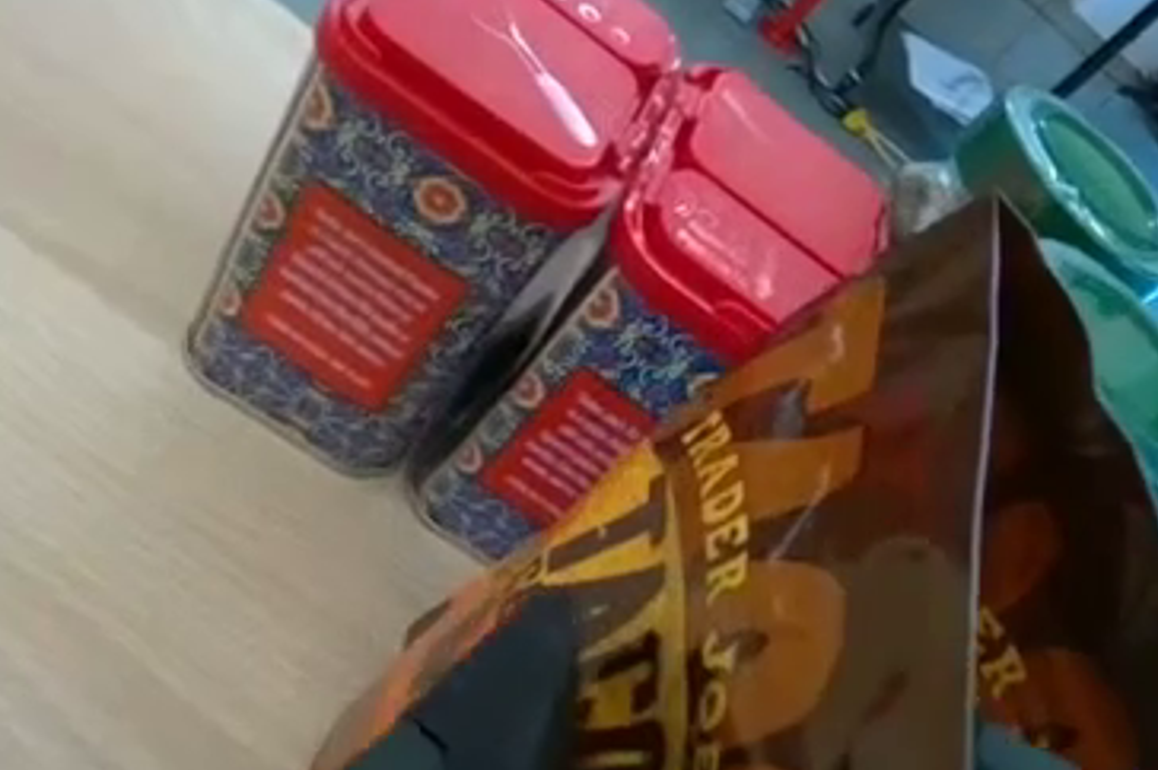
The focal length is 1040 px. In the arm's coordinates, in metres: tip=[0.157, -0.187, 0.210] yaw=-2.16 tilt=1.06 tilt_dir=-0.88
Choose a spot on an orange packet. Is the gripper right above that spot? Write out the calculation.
Orange packet: pixel (892, 520)
Going straight down, the gripper lands at: (670, 626)
Gap right in the image ≈ -0.005 m (measured in the arm's xy plane; from this camera angle, the point appears right of the landing spot)
Gap up in the image ≈ -0.009 m (measured in the arm's xy plane; from this camera angle, the point appears above the landing spot)
Image right, in the arm's axes = (cos(yaw), sin(yaw)) = (cos(-2.16), sin(-2.16)) = (-0.556, -0.831)
Image up, in the arm's axes = (-sin(yaw), cos(yaw)) = (0.831, -0.556)
Move = gap right * image right + gap up * image up = -0.005 * (-0.556, -0.831) + (-0.009) * (0.831, -0.556) = (-0.005, 0.009) m
Target = tip + move = (0.157, -0.187) + (-0.005, 0.009) = (0.152, -0.178) m
Distance to move = sqrt((-0.005)^2 + 0.009^2) = 0.010 m
Lined up (within 0.02 m)? 0.010 < 0.02, so yes
